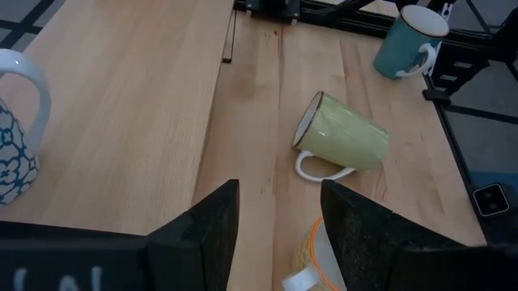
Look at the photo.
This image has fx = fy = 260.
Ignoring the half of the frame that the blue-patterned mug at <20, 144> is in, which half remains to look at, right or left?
Right.
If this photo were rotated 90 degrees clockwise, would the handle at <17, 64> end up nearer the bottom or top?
Top.
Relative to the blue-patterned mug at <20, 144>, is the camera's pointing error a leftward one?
No.
